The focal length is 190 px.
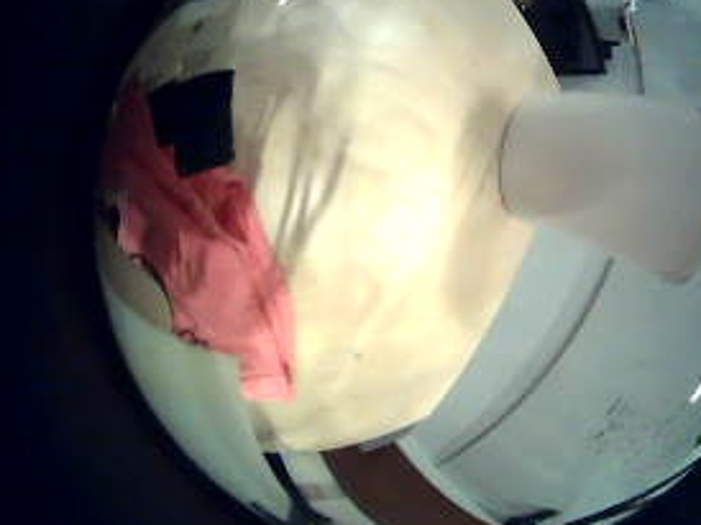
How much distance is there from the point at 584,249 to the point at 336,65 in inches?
31.06

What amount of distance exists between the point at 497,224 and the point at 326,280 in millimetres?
187

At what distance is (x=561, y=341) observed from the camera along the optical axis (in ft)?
1.299

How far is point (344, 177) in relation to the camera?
0.112 meters

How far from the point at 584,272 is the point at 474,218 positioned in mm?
638

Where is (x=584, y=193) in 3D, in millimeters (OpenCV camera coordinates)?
(160, -41, 59)

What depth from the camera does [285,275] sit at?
0.443 feet

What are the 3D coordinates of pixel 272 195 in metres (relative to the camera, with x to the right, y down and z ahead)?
(-0.046, -0.034, 0.109)

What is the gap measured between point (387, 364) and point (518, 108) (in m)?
0.319

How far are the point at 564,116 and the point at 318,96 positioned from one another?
0.603 feet

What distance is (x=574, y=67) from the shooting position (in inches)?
4.72

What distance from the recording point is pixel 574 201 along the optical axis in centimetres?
7.0

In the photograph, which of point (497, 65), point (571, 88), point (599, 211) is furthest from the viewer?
point (571, 88)

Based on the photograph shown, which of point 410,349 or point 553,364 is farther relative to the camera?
point 553,364

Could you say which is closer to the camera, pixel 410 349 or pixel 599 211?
pixel 599 211

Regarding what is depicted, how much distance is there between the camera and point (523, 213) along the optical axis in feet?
0.446

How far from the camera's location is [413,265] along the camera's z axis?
0.160m

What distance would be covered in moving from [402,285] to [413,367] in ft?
0.516

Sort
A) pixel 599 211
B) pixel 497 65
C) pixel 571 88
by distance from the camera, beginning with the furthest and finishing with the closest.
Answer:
pixel 571 88 → pixel 497 65 → pixel 599 211

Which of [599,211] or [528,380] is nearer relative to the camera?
[599,211]

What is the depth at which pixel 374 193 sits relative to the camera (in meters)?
0.121

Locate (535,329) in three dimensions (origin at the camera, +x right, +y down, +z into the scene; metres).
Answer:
(0.639, 0.309, 0.492)

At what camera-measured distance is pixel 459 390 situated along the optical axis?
85.0cm
